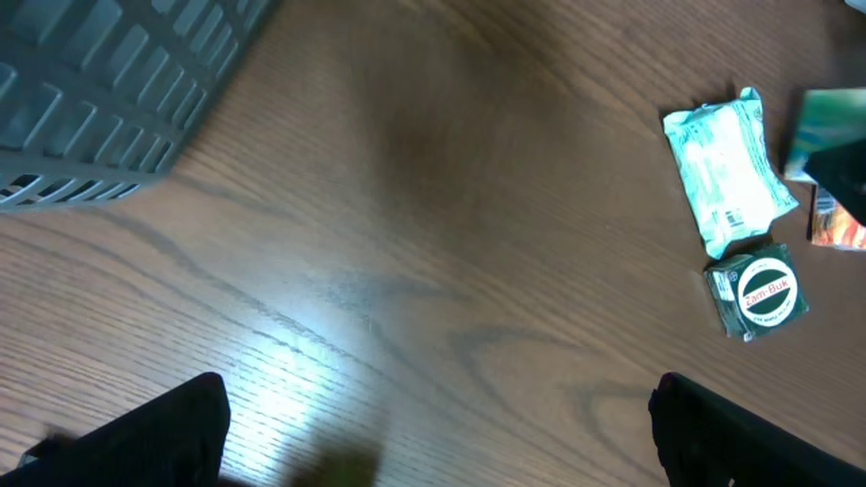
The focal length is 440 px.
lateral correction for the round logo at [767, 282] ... Right by 0.270 m
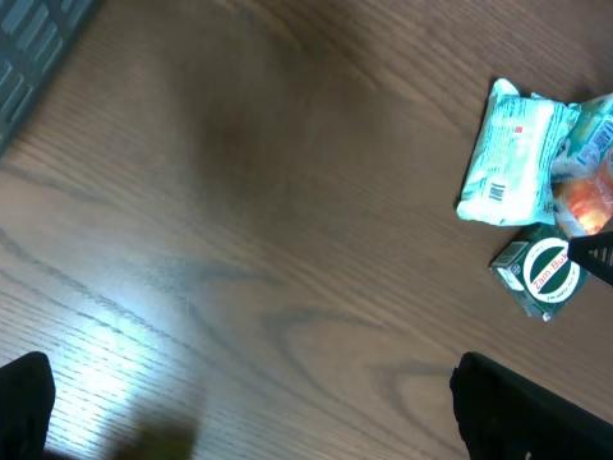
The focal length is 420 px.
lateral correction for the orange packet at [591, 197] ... Right by 0.293 m
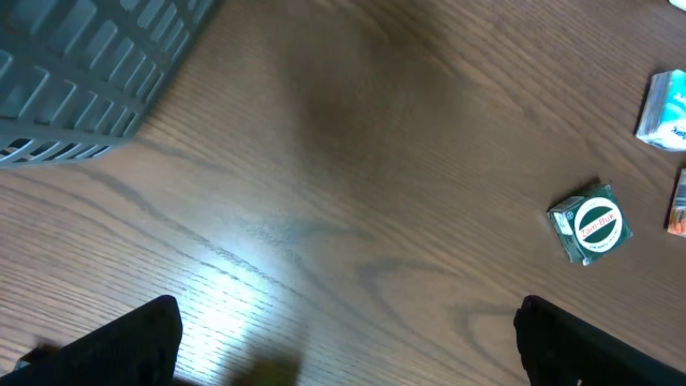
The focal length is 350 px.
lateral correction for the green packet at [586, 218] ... Right by 0.245 m
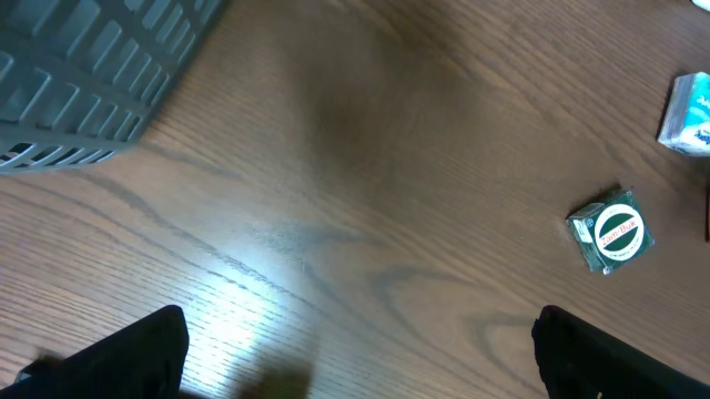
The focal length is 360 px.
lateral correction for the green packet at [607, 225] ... Right by 0.245 m
